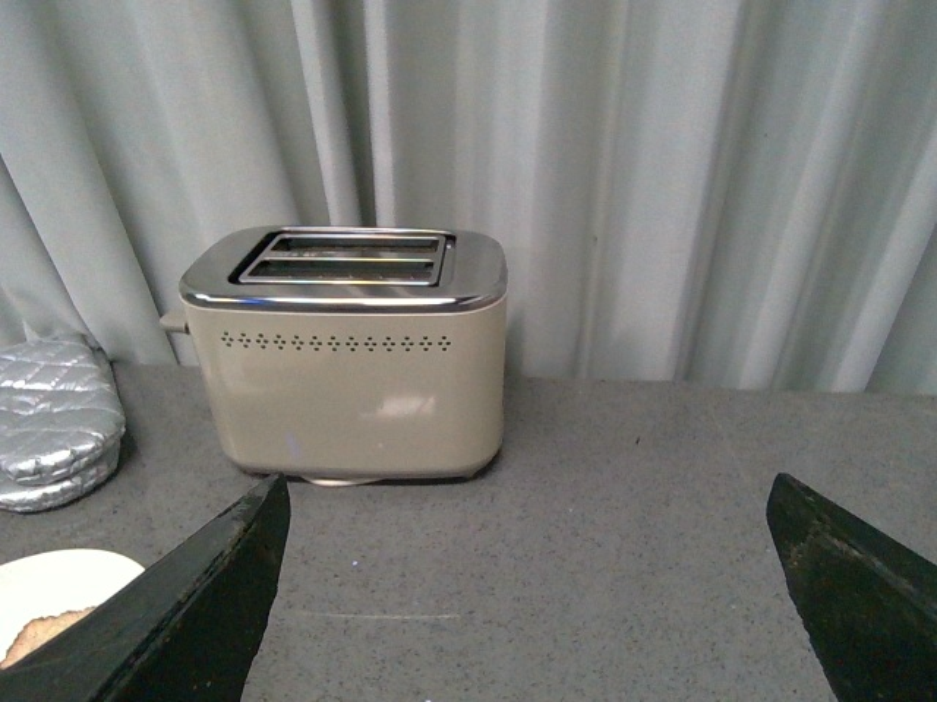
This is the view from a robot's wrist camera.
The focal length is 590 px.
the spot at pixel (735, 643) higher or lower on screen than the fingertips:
lower
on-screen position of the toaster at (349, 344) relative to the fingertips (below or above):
above
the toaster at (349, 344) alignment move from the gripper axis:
left by 0.097 meters / down by 0.136 meters
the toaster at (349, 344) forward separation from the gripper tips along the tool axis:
0.299 meters
